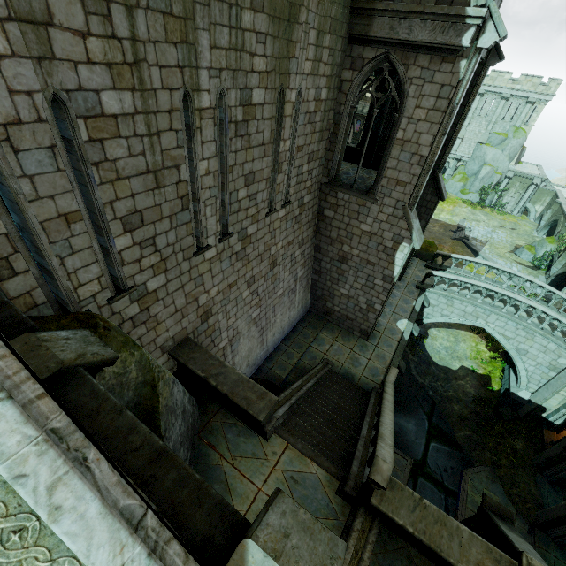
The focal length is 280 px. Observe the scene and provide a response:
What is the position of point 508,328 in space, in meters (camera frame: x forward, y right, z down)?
(17.44, 13.87, 2.81)

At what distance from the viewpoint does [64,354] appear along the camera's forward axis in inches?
109

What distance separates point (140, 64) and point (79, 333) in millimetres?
4190

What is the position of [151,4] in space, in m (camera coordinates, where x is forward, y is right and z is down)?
(4.22, -1.96, -4.15)

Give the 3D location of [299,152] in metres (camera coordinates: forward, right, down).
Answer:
(9.64, 0.56, -4.44)

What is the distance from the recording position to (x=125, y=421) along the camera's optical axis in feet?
8.00

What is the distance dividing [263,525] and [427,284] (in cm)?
2007

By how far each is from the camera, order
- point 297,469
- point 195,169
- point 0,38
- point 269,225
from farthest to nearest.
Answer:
point 269,225 > point 297,469 > point 195,169 > point 0,38

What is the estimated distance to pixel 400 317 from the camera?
1694cm

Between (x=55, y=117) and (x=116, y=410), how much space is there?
4293 mm

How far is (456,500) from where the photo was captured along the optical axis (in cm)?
1562

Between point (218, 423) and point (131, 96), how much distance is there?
718cm

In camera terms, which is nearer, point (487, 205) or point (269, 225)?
point (269, 225)

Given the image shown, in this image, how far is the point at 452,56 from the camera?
318 inches

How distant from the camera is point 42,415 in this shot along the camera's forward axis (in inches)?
57.6

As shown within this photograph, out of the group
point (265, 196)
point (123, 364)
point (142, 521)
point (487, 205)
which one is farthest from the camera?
point (487, 205)

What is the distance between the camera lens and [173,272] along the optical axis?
700 cm

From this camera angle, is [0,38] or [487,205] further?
[487,205]

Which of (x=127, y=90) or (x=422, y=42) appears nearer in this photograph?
(x=127, y=90)

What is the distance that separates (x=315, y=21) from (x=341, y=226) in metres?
7.04

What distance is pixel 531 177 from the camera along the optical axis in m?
41.4

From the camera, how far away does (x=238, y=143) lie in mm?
7000

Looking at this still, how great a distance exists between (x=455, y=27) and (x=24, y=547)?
38.6 feet
